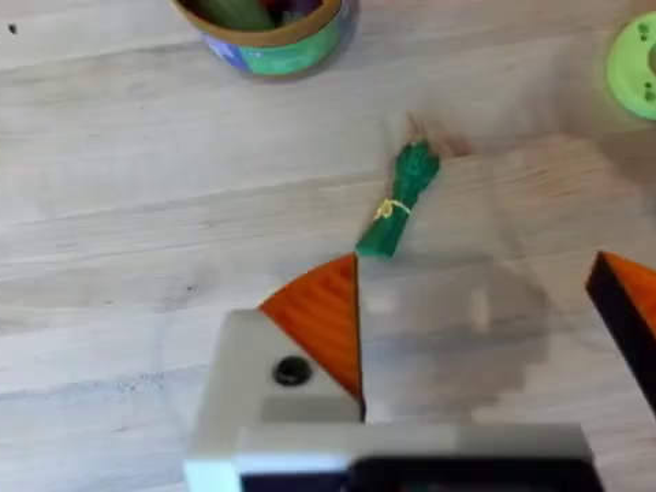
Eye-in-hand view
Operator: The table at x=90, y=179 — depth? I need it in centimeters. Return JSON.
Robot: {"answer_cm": 43.5}
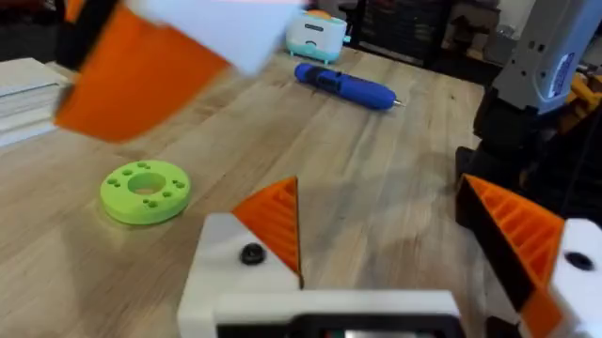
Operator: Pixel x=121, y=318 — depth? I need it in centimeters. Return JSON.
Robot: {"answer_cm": 27.0}
